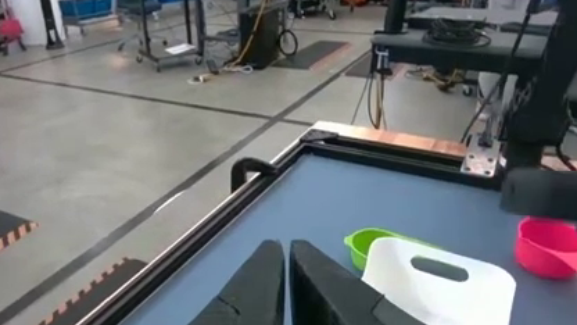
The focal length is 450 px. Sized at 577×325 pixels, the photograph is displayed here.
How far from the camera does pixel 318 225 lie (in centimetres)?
67.3

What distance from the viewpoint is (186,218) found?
246.7cm

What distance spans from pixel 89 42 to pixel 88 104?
10.670 ft

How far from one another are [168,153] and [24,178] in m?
1.002

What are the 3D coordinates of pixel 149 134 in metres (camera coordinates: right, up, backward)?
(-1.160, 0.235, -3.640)

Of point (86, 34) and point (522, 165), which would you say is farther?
point (86, 34)

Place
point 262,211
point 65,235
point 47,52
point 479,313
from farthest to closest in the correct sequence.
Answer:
point 47,52
point 65,235
point 262,211
point 479,313

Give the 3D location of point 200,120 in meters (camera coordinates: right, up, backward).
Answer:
(-0.784, 0.370, -3.917)

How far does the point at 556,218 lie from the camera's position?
9.80 inches

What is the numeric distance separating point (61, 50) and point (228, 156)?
4.772m

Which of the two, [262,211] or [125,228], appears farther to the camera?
[125,228]

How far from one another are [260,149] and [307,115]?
81.2 cm

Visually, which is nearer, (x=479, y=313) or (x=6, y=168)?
(x=479, y=313)

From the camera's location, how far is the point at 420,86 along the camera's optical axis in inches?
181.18

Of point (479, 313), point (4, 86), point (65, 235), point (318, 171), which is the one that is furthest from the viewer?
point (4, 86)

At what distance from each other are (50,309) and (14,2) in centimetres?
605.1

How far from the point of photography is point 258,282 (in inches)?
3.13

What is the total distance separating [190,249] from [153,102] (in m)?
4.019

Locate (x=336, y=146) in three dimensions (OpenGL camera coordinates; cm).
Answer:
(9.3, 3.1, -91.9)

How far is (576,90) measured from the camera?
0.627 meters

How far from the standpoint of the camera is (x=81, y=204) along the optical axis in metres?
2.592

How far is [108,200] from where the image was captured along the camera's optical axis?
2.633 metres

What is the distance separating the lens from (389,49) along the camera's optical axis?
48.23 inches
